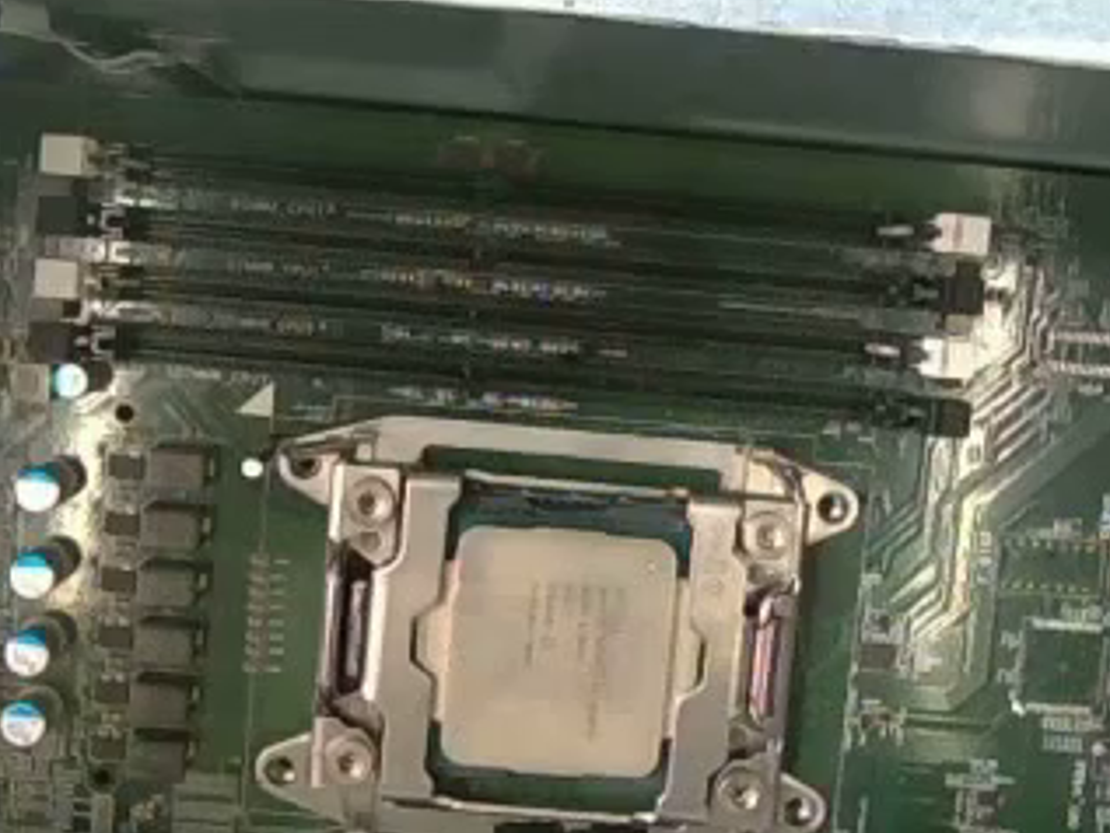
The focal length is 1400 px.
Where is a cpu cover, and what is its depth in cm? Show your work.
Pixel: (562, 481)
Edges: (323, 621), (794, 664)
Size in the image = sqrt((794 - 323)**2 + (664 - 621)**2) = 473 px
Actual size ~ 8.3 cm
Distance = focal length * actual size / size in the image = 1400 * 8.3 / 473 = 24.6 cm
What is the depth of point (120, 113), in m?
0.24
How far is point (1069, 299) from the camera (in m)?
0.25
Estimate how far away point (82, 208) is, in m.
0.23
